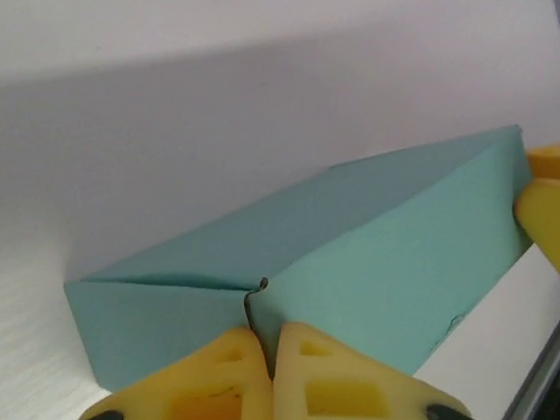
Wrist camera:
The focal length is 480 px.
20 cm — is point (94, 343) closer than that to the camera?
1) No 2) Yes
2
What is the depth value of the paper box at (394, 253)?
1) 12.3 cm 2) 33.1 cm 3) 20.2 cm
1
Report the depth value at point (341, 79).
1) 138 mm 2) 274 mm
2
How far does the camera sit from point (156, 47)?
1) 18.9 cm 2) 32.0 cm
1
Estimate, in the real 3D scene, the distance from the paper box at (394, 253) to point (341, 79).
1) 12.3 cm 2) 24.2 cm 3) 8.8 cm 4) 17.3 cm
4
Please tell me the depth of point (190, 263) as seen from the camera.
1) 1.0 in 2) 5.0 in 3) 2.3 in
2
